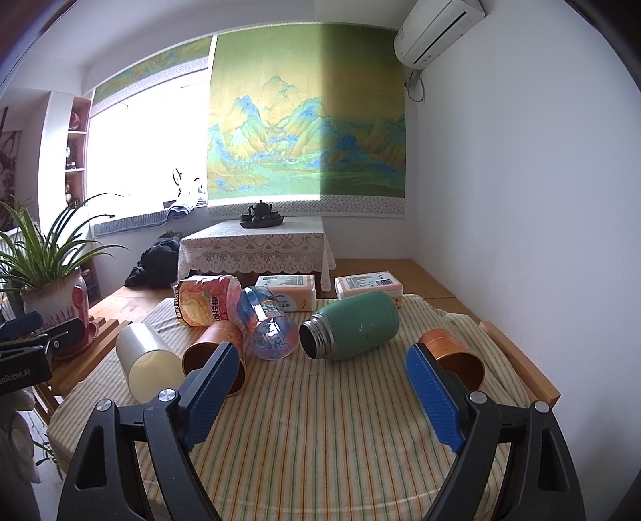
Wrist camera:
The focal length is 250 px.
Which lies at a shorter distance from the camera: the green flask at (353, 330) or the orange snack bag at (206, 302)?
green flask
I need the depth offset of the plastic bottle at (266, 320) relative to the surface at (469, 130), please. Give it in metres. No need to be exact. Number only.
-0.61
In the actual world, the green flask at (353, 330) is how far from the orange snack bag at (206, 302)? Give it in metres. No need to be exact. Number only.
0.22
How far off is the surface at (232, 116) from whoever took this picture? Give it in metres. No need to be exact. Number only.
1.46
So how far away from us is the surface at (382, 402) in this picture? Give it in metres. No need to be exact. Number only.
0.25
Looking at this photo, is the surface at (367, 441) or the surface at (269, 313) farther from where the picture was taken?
surface at (269, 313)
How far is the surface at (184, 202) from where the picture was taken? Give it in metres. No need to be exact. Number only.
1.68
